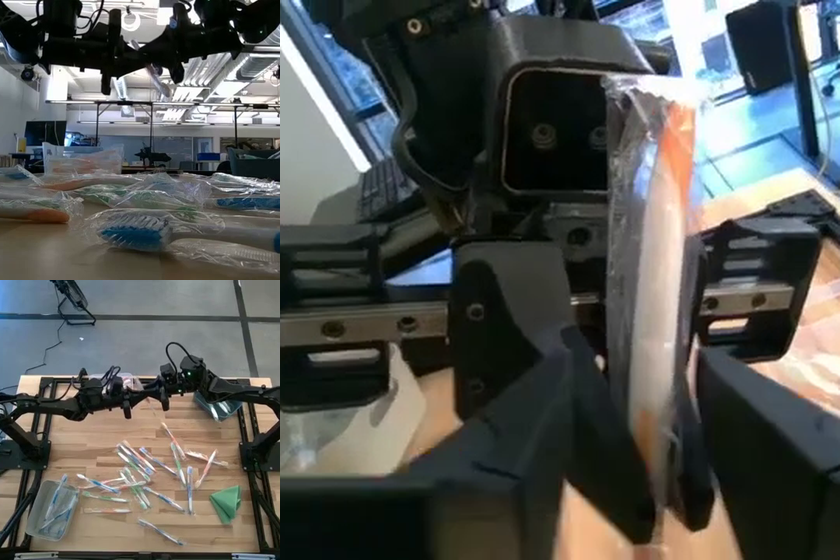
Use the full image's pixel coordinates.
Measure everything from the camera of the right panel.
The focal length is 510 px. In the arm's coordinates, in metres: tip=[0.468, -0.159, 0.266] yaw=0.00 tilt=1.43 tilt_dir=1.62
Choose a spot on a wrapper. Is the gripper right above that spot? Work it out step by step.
Wrapper: pixel (649, 233)
Spot straight below the gripper: (641, 365)
Offset right in the image: about 0.011 m
Offset up in the image: about 0.000 m
Image right, in the arm's axes = (cos(yaw), sin(yaw)) = (cos(0.00), sin(0.00)) = (1.000, 0.000)
Image up, in the arm's axes = (-sin(yaw), cos(yaw)) = (0.000, 1.000)
Move = offset right * image right + offset up * image up = 0.011 * (1.000, 0.000) + 0.000 * (0.000, 1.000) = (0.011, 0.000) m
New position = tip + move = (0.468, -0.159) + (0.011, 0.000) = (0.479, -0.159) m
Length of the move = sqrt(0.011^2 + 0.000^2) = 0.011 m
Lined up (within 0.02 m)? 0.011 < 0.02, so yes
